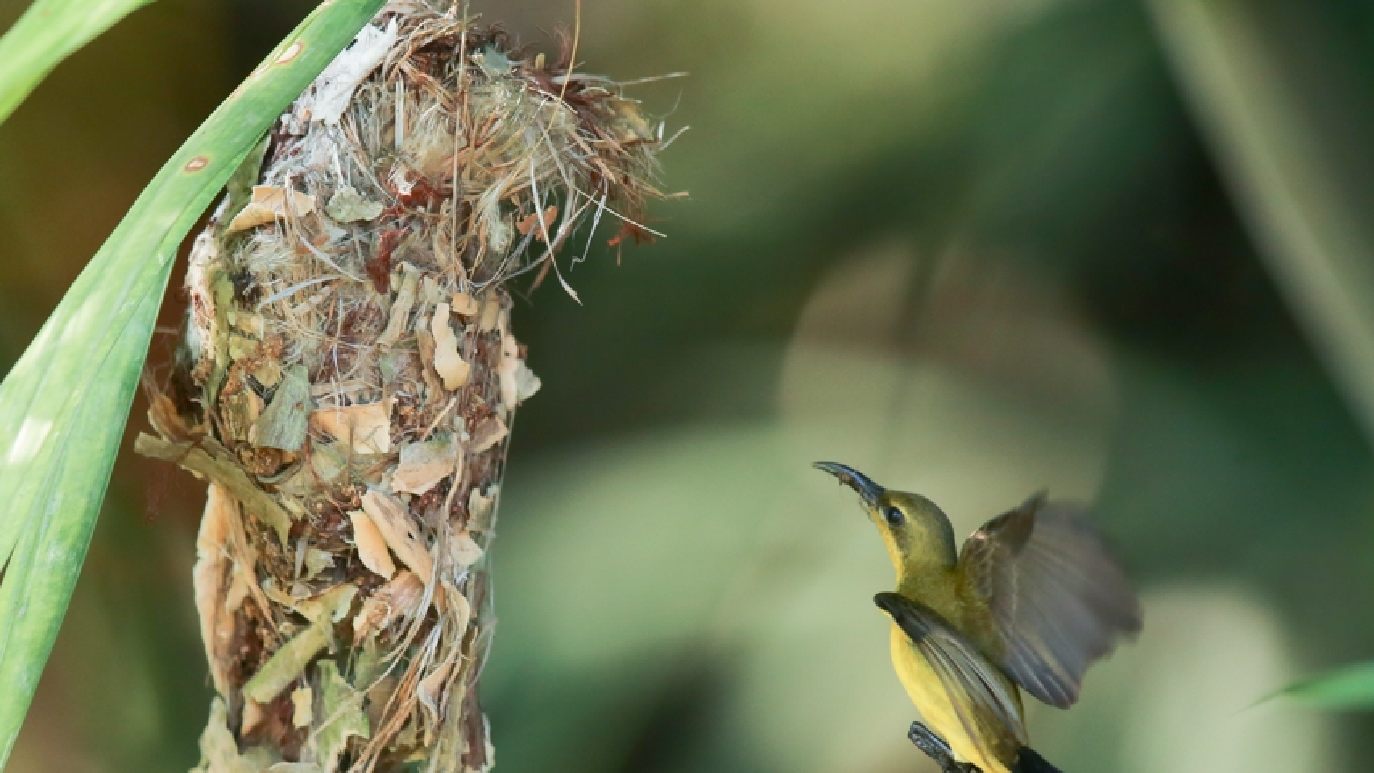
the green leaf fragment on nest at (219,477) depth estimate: 38cm
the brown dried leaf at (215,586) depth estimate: 41cm
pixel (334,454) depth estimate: 39cm
